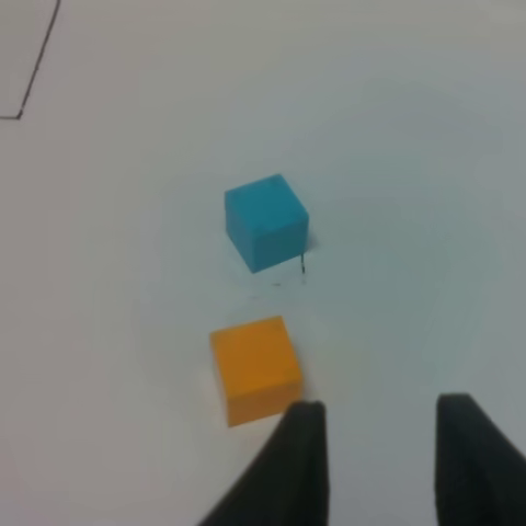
camera proximity the blue cube near <265, 220> vs the orange cube near <256, 366>:
The orange cube
